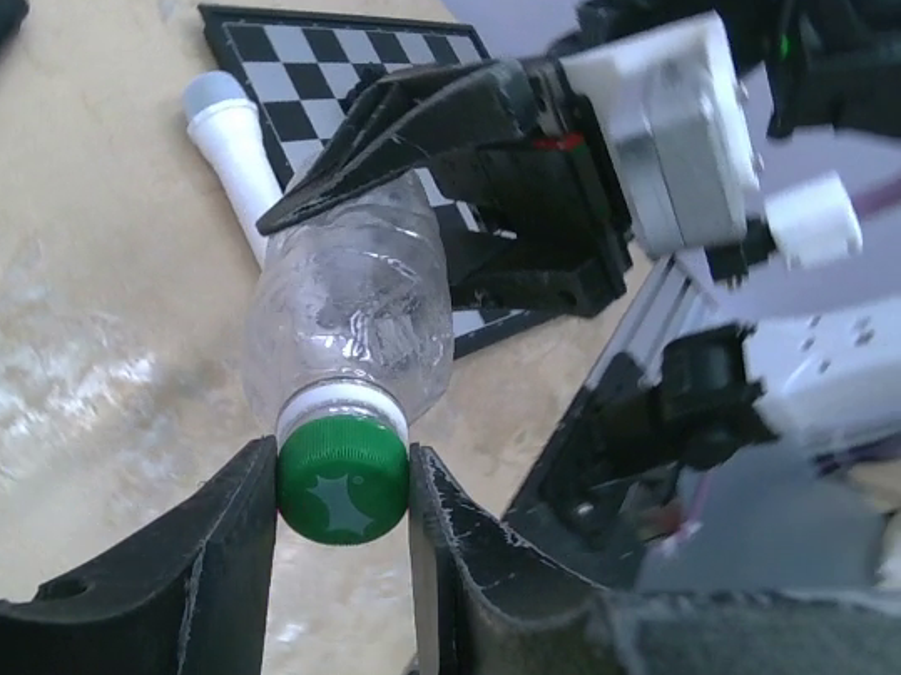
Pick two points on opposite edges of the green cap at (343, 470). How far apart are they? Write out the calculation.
Physical size ≈ 2.8 cm
Opposite edges: (343, 416), (343, 543)
Size in pixels = 543 − 416 = 127 px
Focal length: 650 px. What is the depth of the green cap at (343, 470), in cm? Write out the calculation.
Distance = focal length × physical size / size in pixels = 650 × 2.8 / 127 = 14.3 cm
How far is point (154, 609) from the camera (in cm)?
6.1
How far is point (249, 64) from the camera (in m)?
0.485
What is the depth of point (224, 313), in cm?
41.8
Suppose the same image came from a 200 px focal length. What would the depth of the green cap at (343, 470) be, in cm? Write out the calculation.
Distance = focal length × physical size / size in pixels = 200 × 2.8 / 127 = 4.4 cm
